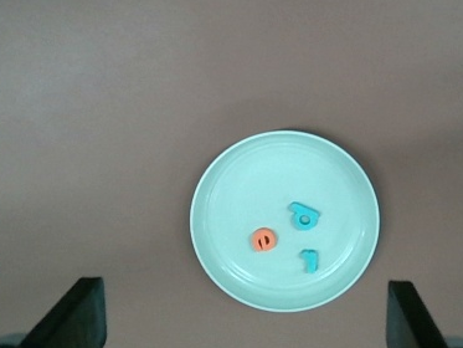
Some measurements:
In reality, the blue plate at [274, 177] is 0.20m wide.
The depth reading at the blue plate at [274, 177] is 0.52m.
